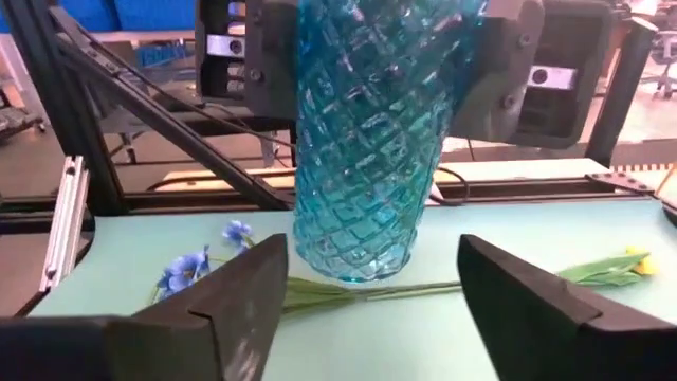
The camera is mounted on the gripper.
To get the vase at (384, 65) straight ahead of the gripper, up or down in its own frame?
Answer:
up
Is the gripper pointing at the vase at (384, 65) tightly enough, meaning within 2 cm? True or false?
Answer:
false
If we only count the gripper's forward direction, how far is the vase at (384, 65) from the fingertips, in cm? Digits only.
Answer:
0.8
